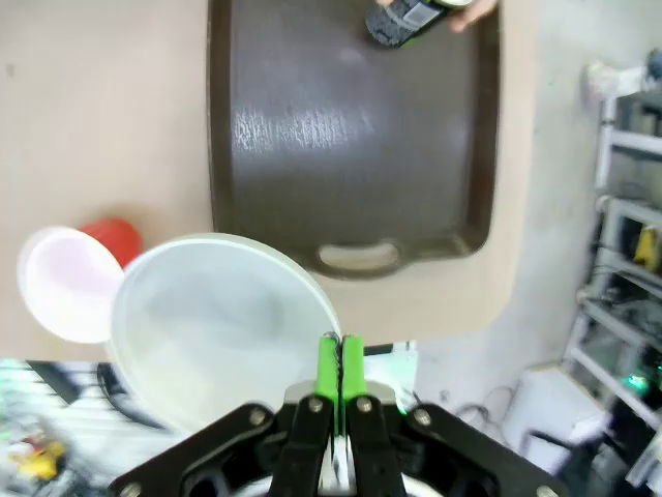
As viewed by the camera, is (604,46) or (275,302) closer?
(275,302)

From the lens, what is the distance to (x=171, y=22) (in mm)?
282

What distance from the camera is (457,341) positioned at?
1.642 m

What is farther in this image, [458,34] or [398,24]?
[458,34]

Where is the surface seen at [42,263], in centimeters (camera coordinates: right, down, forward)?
(-23.2, 0.6, 23.8)

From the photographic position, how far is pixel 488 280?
0.447 m

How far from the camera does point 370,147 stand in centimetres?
36.0

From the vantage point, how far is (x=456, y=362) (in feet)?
5.545

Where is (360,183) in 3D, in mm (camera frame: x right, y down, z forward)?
(28, -72, 371)

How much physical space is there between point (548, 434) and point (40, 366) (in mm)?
2071

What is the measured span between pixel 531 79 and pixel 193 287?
424mm

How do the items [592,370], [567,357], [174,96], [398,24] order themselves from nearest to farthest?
[398,24] < [174,96] < [592,370] < [567,357]

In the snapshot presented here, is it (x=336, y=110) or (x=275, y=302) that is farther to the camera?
(x=336, y=110)

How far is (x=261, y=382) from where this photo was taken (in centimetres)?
18.6

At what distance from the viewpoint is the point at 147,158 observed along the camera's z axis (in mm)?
324

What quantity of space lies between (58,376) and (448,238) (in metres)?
0.673

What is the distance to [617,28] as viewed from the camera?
1226 millimetres

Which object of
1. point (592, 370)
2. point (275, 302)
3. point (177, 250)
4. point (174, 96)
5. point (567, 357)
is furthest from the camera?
point (567, 357)

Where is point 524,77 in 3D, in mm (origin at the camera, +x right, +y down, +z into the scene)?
(225, -209, 364)

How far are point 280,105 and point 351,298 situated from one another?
0.218m

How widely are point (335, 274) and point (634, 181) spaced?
2034 mm

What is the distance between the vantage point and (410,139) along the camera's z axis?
364 mm

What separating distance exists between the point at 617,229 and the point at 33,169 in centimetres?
206.1
